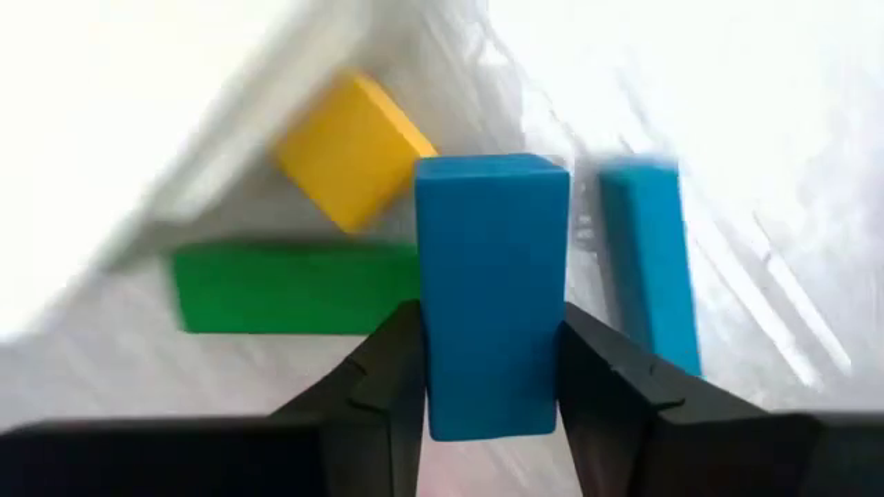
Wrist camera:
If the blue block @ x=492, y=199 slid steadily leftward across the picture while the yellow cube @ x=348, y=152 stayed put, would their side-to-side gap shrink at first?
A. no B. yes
B. yes

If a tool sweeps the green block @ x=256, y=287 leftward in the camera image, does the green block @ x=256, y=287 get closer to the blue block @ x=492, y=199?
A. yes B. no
B. no

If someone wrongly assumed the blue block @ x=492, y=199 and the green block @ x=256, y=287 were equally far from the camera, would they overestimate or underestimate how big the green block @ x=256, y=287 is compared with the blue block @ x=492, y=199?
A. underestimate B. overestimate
A. underestimate

